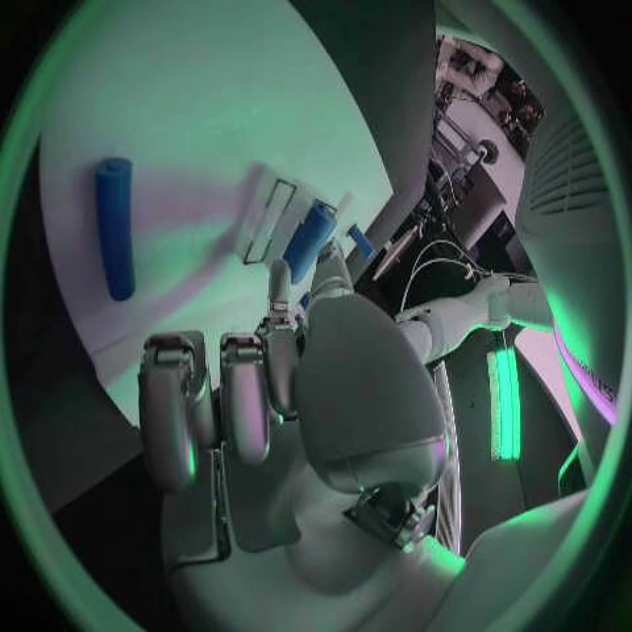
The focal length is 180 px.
With pixel [206, 171] set to zero depth, pixel [198, 244] sits at 2.5 cm.
The distance from the camera to pixel [425, 320] is 34.6 cm.
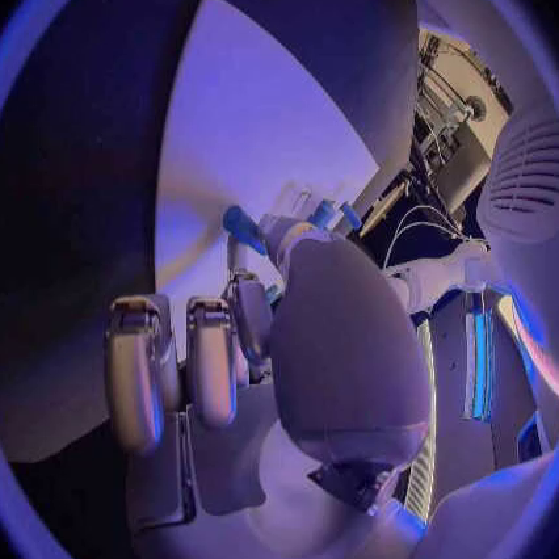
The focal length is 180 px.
With pixel [207, 255] set to zero depth, pixel [400, 113] sits at 4.9 cm.
The distance from the camera to pixel [349, 183] is 25.1 cm.
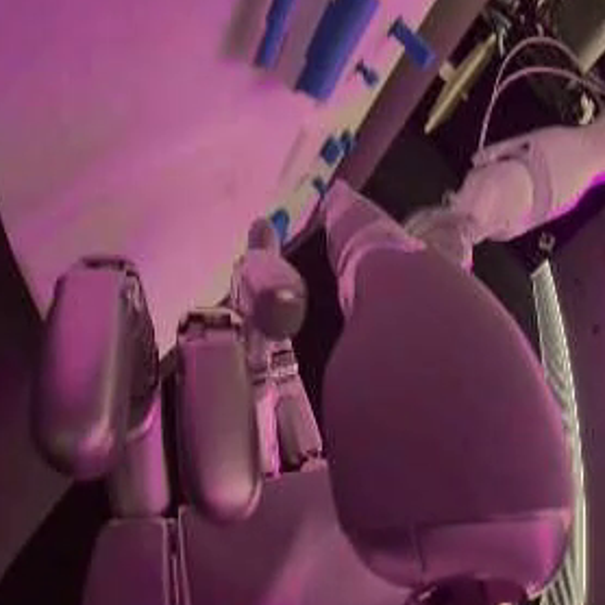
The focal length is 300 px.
With pixel [164, 22] set to zero depth, pixel [159, 140] sits at 4.0 cm.
The distance from the camera to pixel [151, 33] is 8.2 cm.
